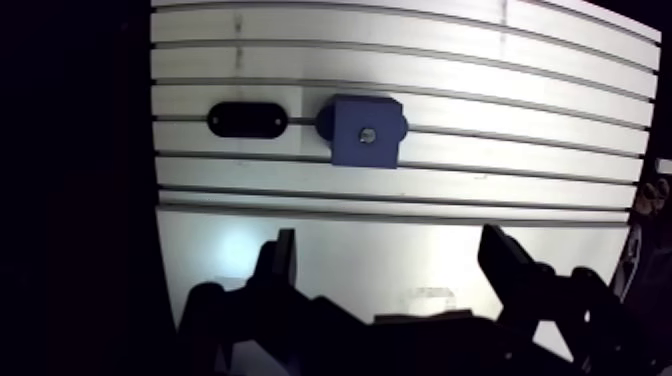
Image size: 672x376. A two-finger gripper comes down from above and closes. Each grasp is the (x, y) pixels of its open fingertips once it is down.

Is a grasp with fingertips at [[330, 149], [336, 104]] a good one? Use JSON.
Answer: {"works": false, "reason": "too_narrow"}

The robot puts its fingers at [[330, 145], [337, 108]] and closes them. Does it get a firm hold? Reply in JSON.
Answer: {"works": false, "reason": "too_narrow"}

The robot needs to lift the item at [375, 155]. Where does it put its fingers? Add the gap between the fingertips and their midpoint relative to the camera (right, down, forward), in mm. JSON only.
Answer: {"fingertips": [[328, 162], [342, 91]], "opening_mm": 87, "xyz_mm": [16, -76, 448]}

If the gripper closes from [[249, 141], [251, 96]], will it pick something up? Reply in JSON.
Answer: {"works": true}

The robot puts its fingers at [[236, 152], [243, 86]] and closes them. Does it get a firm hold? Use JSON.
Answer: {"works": true}

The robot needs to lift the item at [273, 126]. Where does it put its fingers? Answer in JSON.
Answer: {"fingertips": [[246, 148], [251, 92]]}

